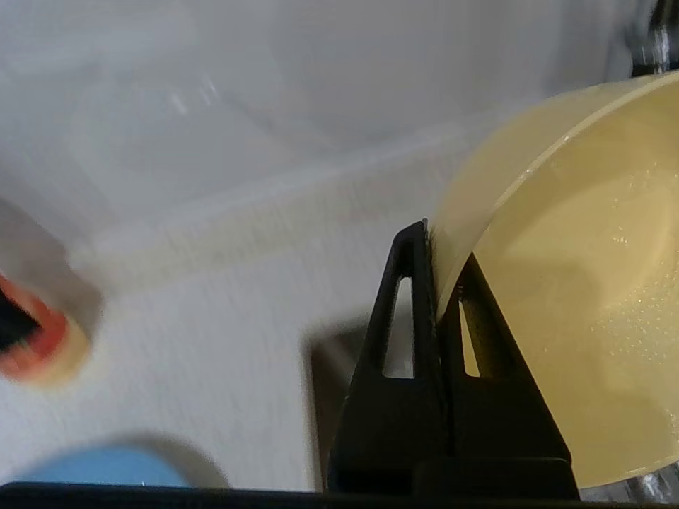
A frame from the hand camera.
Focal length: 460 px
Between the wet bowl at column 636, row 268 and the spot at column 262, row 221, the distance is 11.4 in.
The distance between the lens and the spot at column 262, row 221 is 15.2 in.
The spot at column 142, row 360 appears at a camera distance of 14.7 in.
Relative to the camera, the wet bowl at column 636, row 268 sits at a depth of 6.1 in.
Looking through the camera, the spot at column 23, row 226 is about 15.1 in away.
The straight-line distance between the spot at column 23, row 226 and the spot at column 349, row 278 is 10.3 in.
